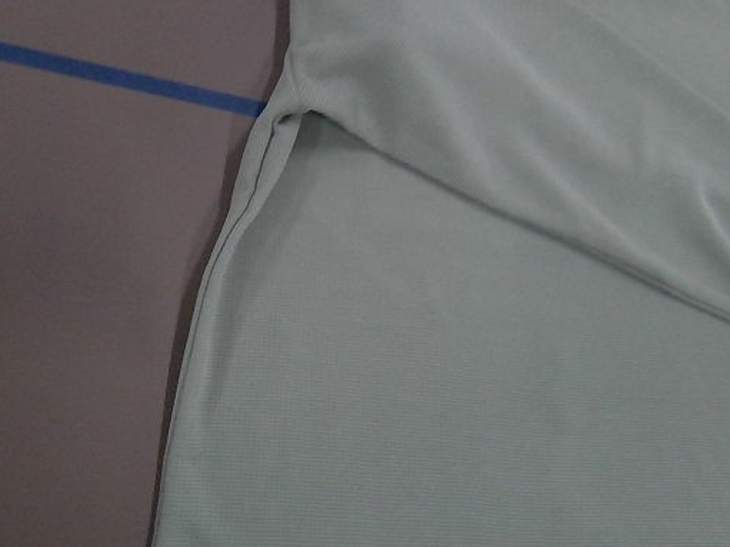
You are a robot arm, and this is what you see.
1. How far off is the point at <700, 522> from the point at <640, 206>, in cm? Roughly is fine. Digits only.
19
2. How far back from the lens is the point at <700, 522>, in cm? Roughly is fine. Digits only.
39
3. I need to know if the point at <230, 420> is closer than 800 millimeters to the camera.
Yes
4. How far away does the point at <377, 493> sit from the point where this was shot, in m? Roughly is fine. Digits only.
0.33
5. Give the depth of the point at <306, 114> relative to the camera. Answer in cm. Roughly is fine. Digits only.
36
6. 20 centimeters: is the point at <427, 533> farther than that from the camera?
Yes
